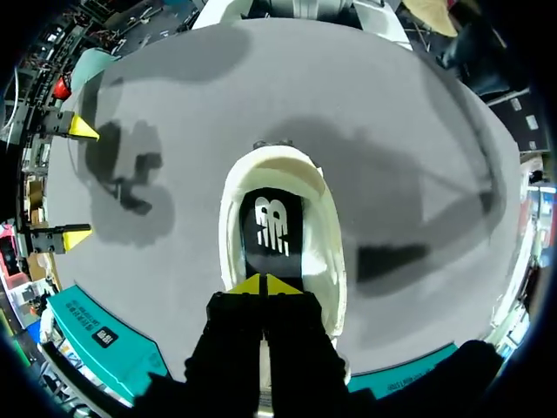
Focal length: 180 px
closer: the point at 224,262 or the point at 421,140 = The point at 224,262
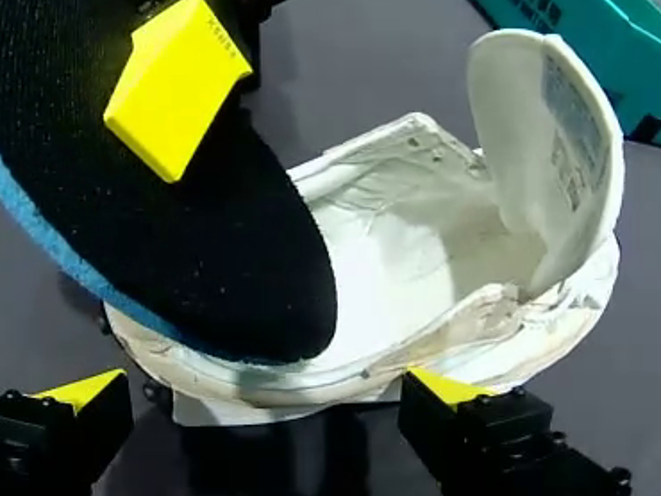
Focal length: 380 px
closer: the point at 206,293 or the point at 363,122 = The point at 206,293
